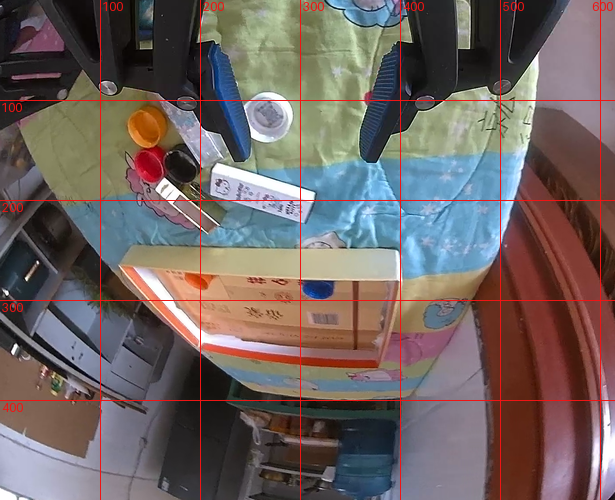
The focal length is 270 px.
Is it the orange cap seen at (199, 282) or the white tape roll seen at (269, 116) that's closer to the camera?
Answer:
The white tape roll
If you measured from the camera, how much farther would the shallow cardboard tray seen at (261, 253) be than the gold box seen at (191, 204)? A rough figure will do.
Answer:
0.04 m
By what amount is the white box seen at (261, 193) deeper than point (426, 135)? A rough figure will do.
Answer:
0.04 m
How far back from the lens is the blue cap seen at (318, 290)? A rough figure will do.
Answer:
0.27 m
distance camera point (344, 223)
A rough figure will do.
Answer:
0.21 m
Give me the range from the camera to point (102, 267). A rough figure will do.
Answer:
1.13 m
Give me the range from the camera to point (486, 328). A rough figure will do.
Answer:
0.24 m
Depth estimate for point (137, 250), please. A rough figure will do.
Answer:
0.27 m
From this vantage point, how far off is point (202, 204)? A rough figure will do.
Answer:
0.20 m
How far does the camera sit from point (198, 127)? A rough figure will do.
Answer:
0.15 m
